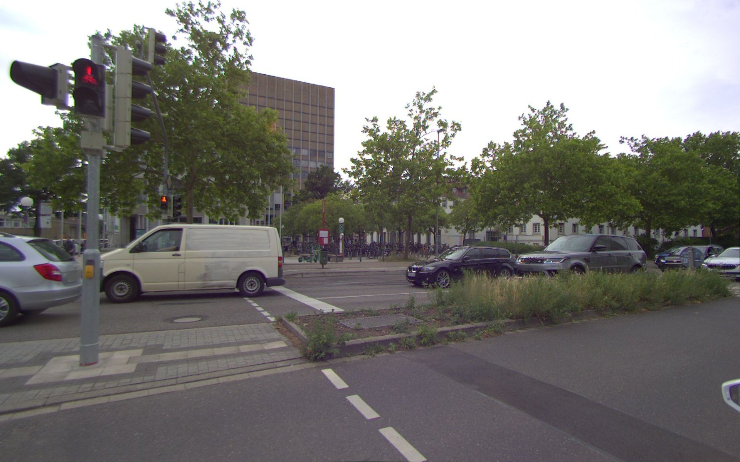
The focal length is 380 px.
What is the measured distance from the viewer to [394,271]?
18.3 m

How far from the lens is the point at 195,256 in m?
9.75

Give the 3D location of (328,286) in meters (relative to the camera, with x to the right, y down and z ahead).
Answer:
(-1.52, 1.75, 13.17)

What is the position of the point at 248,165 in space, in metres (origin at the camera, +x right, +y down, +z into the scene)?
(-6.32, -3.35, 19.32)

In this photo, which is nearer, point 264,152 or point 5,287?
point 5,287

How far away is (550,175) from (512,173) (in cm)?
335

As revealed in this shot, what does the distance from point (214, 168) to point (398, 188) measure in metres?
12.8

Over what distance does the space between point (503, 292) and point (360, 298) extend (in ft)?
13.5

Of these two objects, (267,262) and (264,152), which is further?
(264,152)

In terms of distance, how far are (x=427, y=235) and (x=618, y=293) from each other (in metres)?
52.5

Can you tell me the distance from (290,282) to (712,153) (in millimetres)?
53184

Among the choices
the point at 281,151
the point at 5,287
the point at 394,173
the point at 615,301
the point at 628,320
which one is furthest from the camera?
the point at 394,173

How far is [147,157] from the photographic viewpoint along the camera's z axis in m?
21.9

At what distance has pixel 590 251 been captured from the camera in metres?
11.8

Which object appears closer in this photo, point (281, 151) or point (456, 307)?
point (456, 307)

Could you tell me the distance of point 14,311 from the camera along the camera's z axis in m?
6.25

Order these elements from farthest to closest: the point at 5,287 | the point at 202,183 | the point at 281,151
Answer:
the point at 202,183 → the point at 281,151 → the point at 5,287

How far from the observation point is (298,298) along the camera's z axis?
9.76 m

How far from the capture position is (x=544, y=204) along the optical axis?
90.9 feet

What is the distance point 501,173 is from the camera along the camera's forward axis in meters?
29.2

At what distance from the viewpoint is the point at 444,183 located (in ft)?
76.5

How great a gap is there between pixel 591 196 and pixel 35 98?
100 feet

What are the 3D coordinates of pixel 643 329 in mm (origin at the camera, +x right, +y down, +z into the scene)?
(4710, 1601, 6603)
